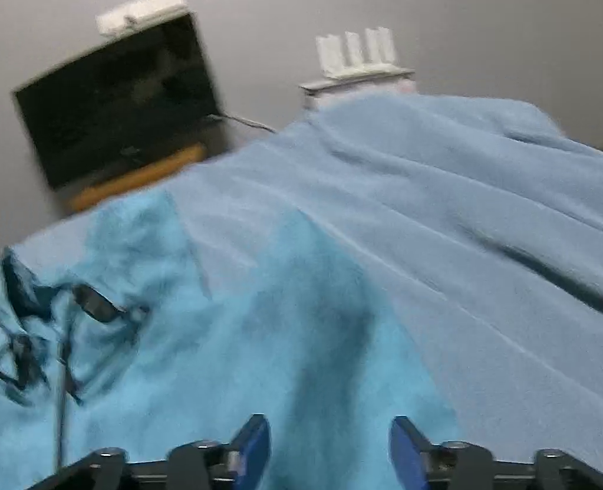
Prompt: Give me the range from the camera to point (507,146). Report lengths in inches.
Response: 18.9 inches

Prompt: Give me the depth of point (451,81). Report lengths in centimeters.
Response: 168.6 centimeters

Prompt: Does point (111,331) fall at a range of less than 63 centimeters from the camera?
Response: yes

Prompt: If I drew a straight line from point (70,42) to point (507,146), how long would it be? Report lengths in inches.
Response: 68.3 inches

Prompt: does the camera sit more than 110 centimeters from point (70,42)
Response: yes

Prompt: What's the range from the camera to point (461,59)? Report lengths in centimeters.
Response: 165.3 centimeters

